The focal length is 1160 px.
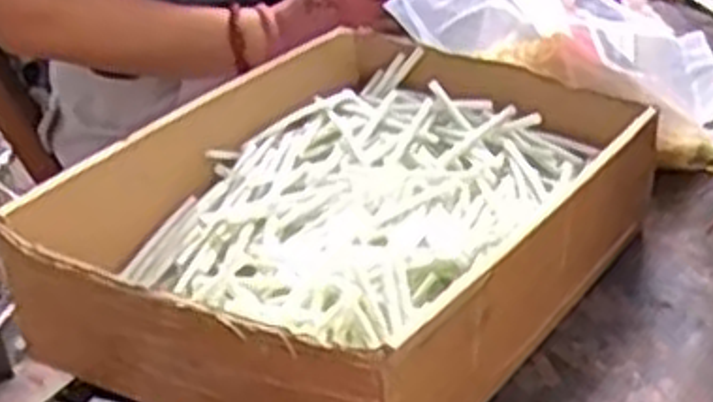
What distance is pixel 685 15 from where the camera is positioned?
3.555 feet

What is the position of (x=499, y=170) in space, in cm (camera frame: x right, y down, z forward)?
(8.8, -1.9, 71.3)

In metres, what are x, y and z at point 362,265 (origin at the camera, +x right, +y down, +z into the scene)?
(0.003, 0.034, 0.611)

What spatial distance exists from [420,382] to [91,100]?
65.6cm

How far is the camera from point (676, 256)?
0.716 metres

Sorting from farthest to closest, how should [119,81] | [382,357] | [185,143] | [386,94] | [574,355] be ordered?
[119,81] > [386,94] > [185,143] > [574,355] > [382,357]

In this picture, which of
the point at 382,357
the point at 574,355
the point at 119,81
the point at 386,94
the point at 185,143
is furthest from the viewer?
the point at 119,81

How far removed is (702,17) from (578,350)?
0.554 meters

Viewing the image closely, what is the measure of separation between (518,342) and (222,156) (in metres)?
0.225

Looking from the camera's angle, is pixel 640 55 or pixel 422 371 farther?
pixel 640 55

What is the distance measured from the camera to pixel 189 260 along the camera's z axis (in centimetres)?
67.1

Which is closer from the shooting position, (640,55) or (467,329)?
(467,329)

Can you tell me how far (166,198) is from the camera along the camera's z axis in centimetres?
69.0

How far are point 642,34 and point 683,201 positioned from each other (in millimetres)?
124

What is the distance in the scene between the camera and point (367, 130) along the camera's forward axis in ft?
2.481

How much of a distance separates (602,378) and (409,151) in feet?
0.653

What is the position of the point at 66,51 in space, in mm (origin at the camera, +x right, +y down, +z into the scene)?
(-265, -139, 1119)

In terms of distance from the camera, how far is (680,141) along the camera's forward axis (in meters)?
0.772

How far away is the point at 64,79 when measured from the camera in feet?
3.611

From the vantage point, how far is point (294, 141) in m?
0.741

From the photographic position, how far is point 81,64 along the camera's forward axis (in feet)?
3.654

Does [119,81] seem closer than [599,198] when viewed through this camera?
No

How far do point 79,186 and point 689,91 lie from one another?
38.2 cm
